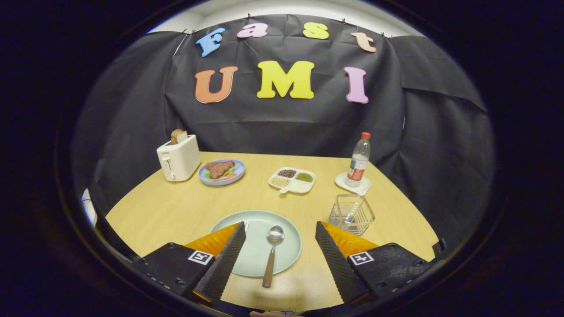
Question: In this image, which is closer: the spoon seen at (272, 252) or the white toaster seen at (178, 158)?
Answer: Going with the spoon.

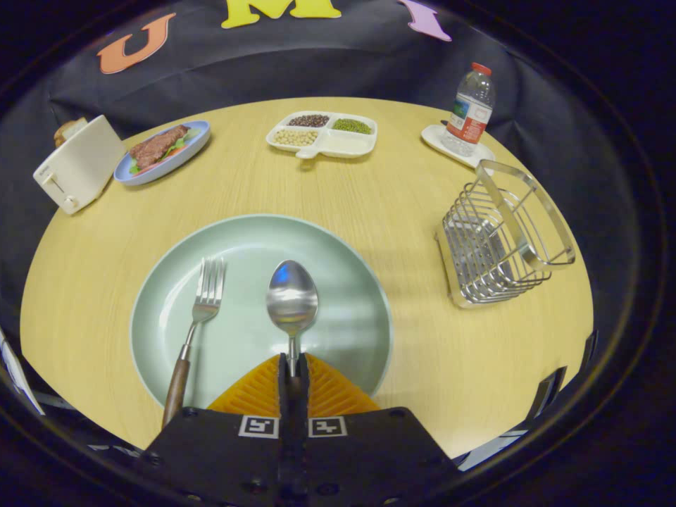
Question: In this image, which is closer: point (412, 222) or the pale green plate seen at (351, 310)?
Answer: Going with the pale green plate seen at (351, 310).

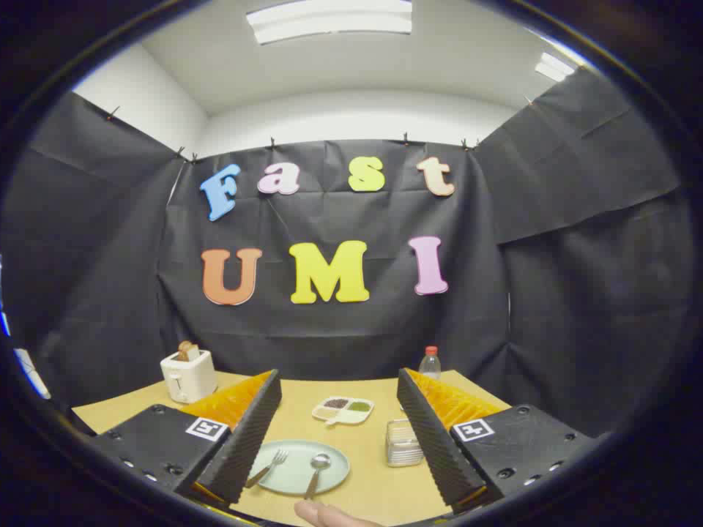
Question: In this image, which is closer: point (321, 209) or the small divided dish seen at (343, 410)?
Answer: Going with the small divided dish seen at (343, 410).

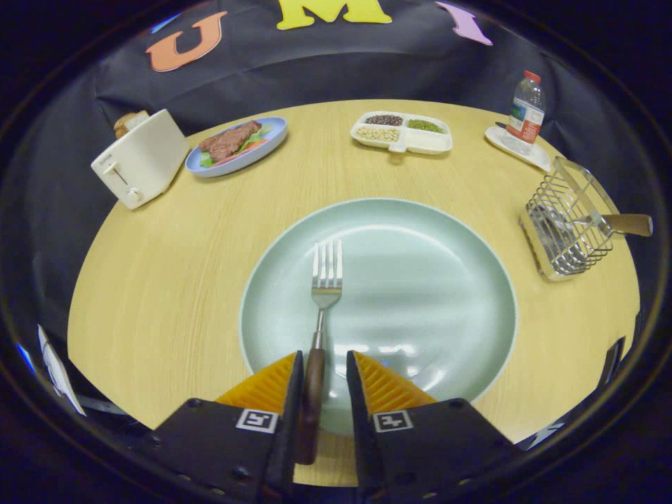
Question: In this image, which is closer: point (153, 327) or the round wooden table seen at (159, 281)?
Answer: Going with point (153, 327).

